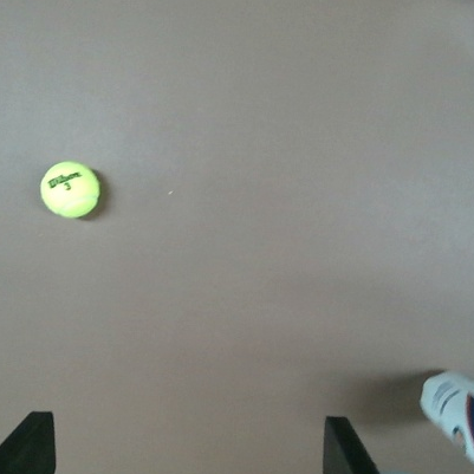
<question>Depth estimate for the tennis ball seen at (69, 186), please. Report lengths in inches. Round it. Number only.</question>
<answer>21</answer>
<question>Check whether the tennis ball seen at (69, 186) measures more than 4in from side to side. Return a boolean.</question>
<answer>False</answer>
